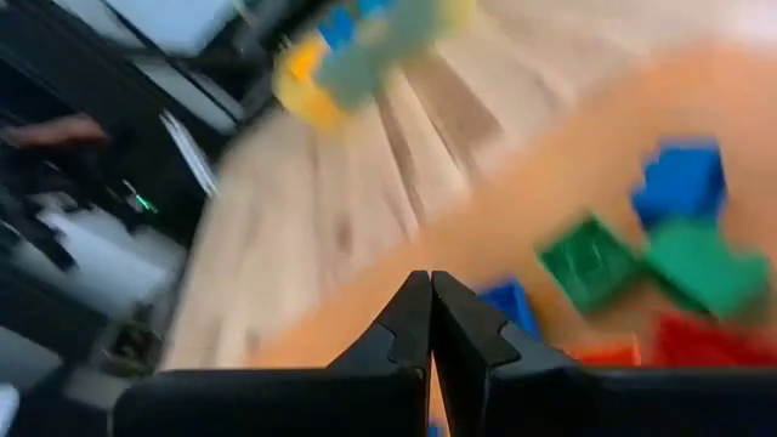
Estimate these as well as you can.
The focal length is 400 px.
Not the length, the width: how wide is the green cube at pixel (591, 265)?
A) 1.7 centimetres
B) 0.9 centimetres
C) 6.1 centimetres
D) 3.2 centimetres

D) 3.2 centimetres

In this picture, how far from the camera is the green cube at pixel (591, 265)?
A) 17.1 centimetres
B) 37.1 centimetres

A) 17.1 centimetres

